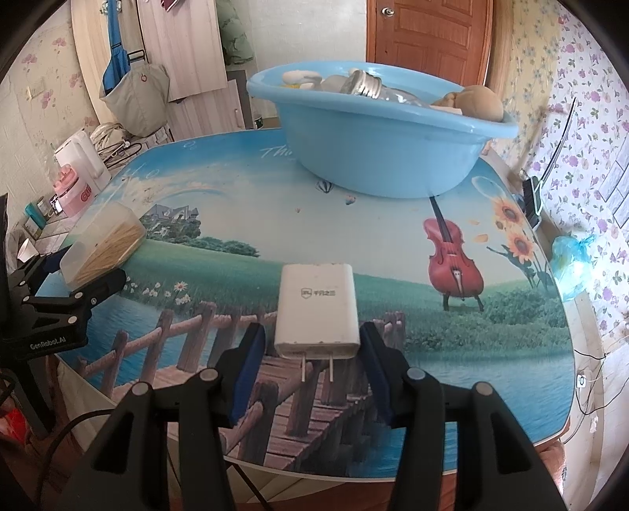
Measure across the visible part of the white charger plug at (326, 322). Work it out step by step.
Actual size ≈ 3.6 cm
Edges: (276, 322), (357, 322)
Size in pixels = 357 − 276 = 81 px
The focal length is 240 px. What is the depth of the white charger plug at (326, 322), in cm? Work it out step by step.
Distance from the camera = focal length × actual size ÷ size in pixels = 240 × 3.6 ÷ 81 = 10.7 cm
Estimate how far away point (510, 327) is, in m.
0.12
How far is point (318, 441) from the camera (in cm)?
9.2
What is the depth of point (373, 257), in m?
0.15
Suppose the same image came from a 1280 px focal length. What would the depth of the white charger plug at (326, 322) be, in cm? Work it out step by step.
Distance from the camera = focal length × actual size ÷ size in pixels = 1280 × 3.6 ÷ 81 = 56.9 cm
